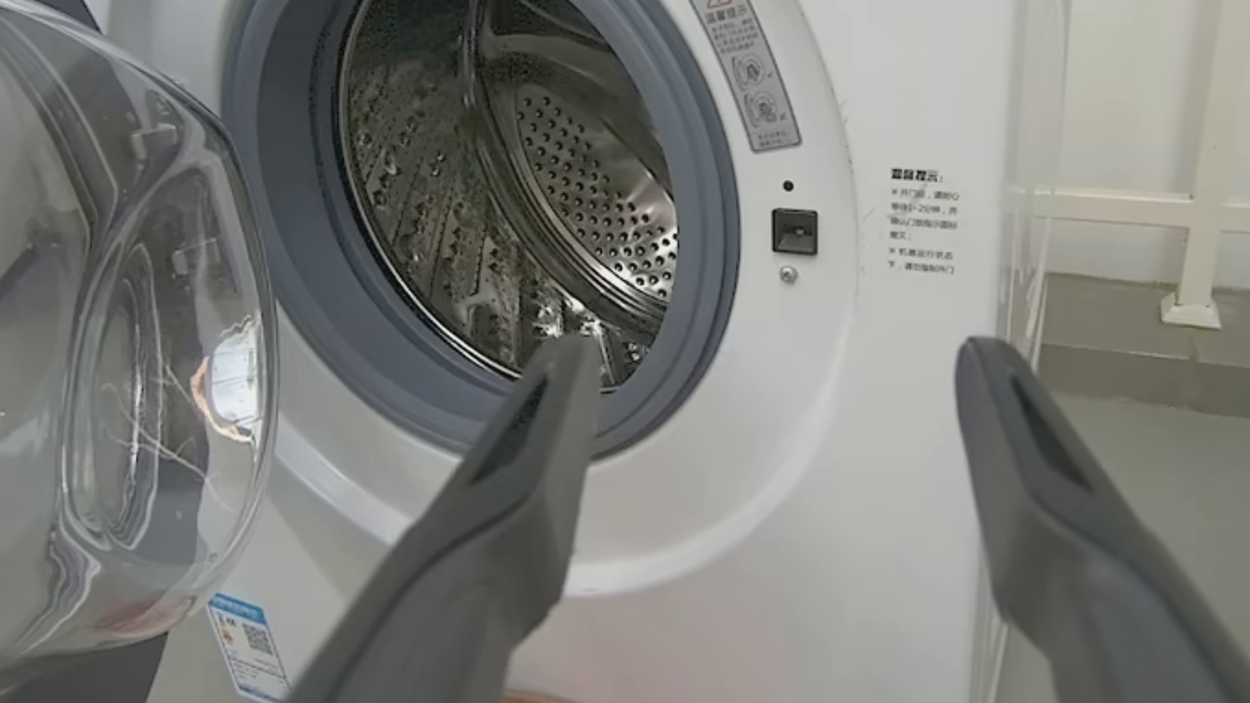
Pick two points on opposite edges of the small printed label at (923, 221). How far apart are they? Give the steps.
Physical span: about 4.7 cm
Edge pixels: (922, 273), (926, 168)
Span in the image = sqrt((926 - 922)^2 + (273 - 168)^2) = 105 px
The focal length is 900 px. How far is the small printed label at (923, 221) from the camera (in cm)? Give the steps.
Depth = focal length * physical span / span in the image = 900 * 4.7 / 105 = 40.3 cm
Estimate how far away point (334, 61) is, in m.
0.572
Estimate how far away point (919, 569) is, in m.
0.460
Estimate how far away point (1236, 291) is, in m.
1.374
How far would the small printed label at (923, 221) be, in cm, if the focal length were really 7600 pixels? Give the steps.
Depth = focal length * physical span / span in the image = 7600 * 4.7 / 105 = 340.2 cm
